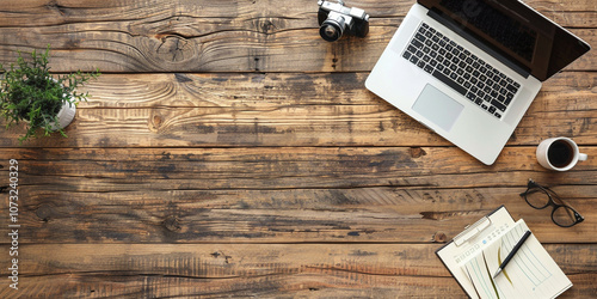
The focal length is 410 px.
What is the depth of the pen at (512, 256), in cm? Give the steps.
Opposite edges: (530, 230), (493, 278)
Physical size parallel to the image plane ≈ 18.4 cm
Size in the image = √((530 − 493)² + (278 − 230)²) = 61 px
Distance from the camera = focal length × physical size / size in the image = 410 × 18.4 / 61 = 123.7 cm
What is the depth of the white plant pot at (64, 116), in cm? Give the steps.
Opposite edges: (73, 103), (55, 130)
Physical size parallel to the image plane ≈ 10.5 cm
Size in the image = √((73 − 55)² + (130 − 103)²) = 32 px
Distance from the camera = focal length × physical size / size in the image = 410 × 10.5 / 32 = 134.5 cm
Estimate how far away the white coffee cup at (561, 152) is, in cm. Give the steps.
Opposite edges: (535, 154), (587, 154)
Physical size parallel to the image plane ≈ 15.9 cm
Size in the image = 587 − 535 = 52 px
Distance from the camera = focal length × physical size / size in the image = 410 × 15.9 / 52 = 125.4 cm
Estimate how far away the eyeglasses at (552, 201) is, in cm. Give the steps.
Opposite edges: (527, 181), (583, 221)
Physical size parallel to the image plane ≈ 21.8 cm
Size in the image = √((583 − 527)² + (221 − 181)²) = 69 px
Distance from the camera = focal length × physical size / size in the image = 410 × 21.8 / 69 = 129.5 cm
